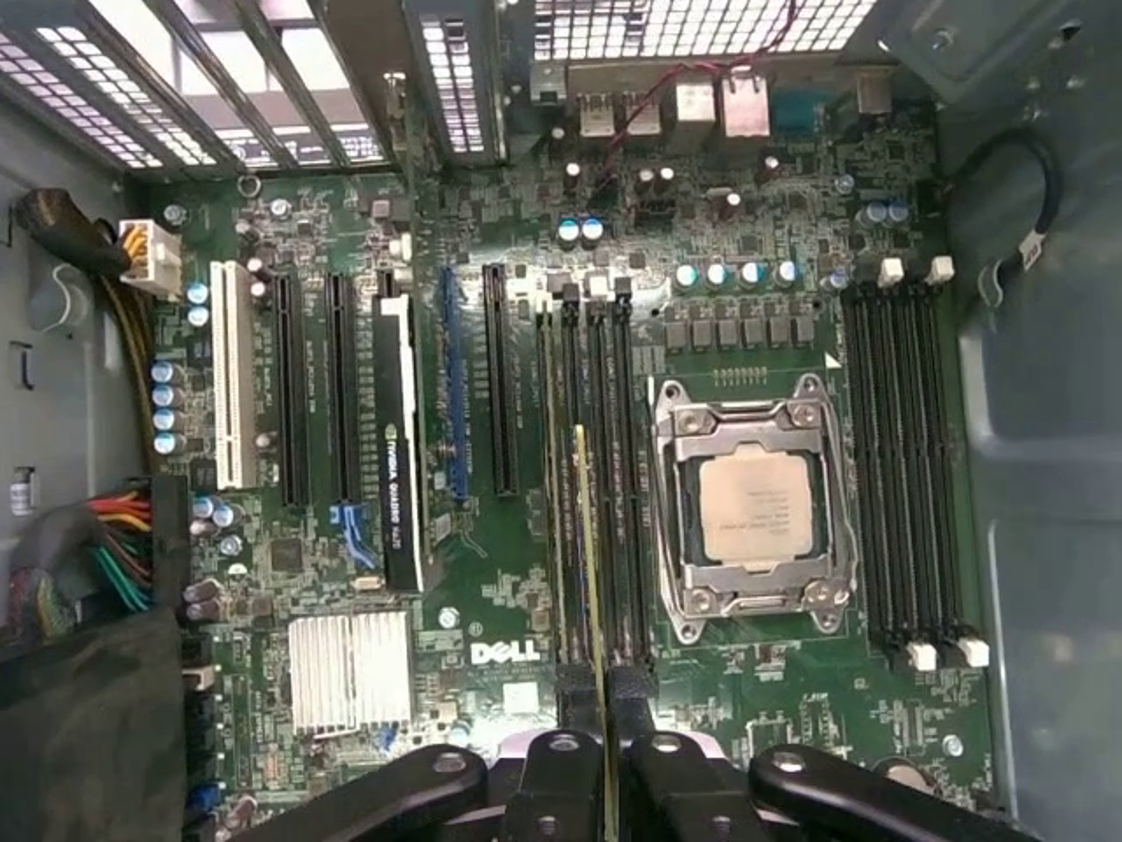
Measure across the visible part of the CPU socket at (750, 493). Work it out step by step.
Actual span ≈ 8.3 cm
Edge pixels: (744, 402), (760, 613)
Span in the image = sqrt((760 - 744)^2 + (613 - 402)^2) = 212 px
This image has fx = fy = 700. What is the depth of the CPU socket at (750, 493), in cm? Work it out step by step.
Depth = focal length * actual span / span in the image = 700 * 8.3 / 212 = 27.4 cm
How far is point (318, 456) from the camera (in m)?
0.272
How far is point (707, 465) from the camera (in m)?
0.269
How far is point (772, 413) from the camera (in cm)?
27.4
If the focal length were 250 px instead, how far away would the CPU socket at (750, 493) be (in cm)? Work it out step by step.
Depth = focal length * actual span / span in the image = 250 * 8.3 / 212 = 9.8 cm
